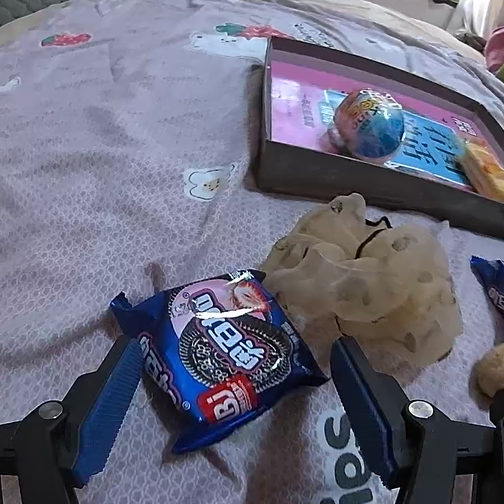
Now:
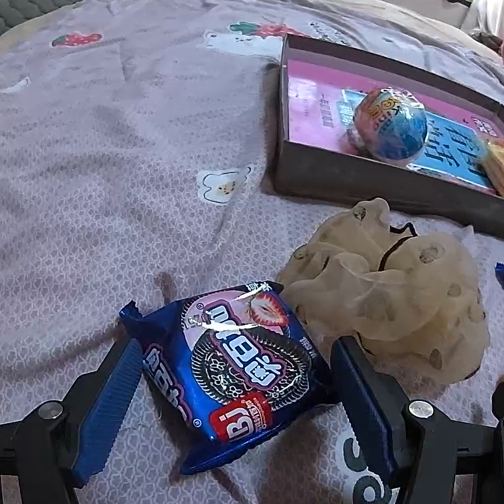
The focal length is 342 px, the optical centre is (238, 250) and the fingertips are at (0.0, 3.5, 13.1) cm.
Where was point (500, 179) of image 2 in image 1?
[478, 176]
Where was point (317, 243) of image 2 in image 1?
[297, 235]
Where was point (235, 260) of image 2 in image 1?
[219, 251]
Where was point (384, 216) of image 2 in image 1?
[360, 210]
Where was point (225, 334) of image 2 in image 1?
[210, 321]
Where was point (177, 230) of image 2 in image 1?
[165, 224]
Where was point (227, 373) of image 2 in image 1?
[213, 358]
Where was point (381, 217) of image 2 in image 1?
[357, 211]
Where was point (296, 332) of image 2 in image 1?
[278, 318]
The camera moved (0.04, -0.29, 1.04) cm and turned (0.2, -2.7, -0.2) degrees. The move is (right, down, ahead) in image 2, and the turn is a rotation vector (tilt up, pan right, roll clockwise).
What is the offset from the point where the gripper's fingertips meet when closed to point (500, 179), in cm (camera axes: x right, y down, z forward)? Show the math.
Same point in image 1: (478, 176)
Lens distortion: too large to triangulate
Estimated depth ≈ 22.9 cm
Right of the camera ≈ 22.9 cm
Down from the camera ≈ -6.2 cm
Offset = (right, down, depth) - fingertips = (22.9, -6.2, 22.9) - (0.0, 3.5, 13.1) = (22.9, -9.7, 9.8) cm
If I closed now, would that point be between the fingertips? no
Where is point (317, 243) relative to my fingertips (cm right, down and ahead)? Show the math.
Same point in image 1: (297, 235)
Lens distortion: small
With the camera's turn undone = (297, 235) rotated by (-0.2, 2.7, 0.2) degrees = (314, 236)
Disparity in y = 236 - 243 = -7 px, too small to triangulate
Estimated depth ≈ 14.1 cm
Right of the camera = (x - centre x) · depth / focal length = (317 - 238) · 14.1 / 342 = 3.3 cm
Down from the camera = (y - centre y) · depth / focal length = (243 - 250) · 14.1 / 342 = -0.3 cm
Offset = (right, down, depth) - fingertips = (3.3, -0.3, 14.1) - (0.0, 3.5, 13.1) = (3.3, -3.8, 1.0) cm
If I closed now, would that point be between the fingertips? no
